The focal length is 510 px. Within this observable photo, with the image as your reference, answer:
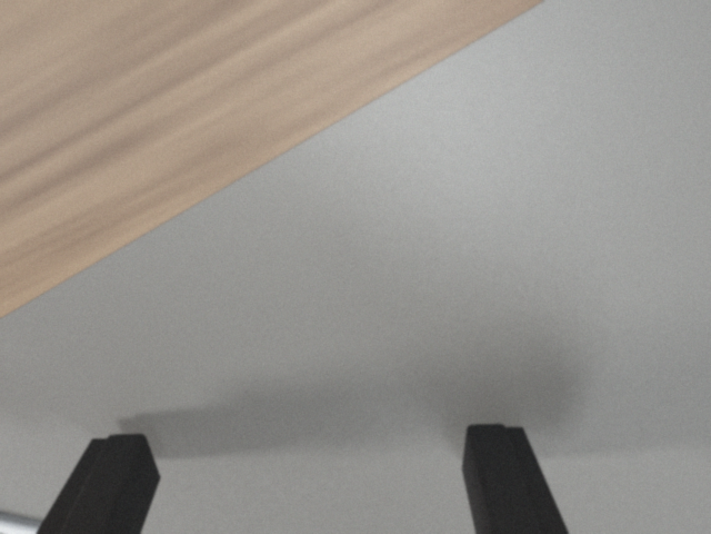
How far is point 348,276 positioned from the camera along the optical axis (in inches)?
3.34

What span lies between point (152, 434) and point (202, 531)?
0.04 metres

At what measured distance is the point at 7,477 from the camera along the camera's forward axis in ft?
0.39

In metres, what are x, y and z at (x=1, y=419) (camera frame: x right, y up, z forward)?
(-0.074, -0.032, 0.107)

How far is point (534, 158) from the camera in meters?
0.07

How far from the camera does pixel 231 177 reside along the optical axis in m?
0.08

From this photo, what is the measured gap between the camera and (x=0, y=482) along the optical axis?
11.9 centimetres

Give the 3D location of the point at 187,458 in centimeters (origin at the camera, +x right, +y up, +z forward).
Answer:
(-3.7, -4.2, 11.3)

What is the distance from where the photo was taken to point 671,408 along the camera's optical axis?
100 mm

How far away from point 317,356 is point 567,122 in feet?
0.19

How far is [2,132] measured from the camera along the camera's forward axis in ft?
0.24

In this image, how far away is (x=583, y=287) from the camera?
85 mm

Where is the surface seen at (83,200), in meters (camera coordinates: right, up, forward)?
(-0.042, 0.010, 0.079)

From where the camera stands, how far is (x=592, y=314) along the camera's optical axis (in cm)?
8.8
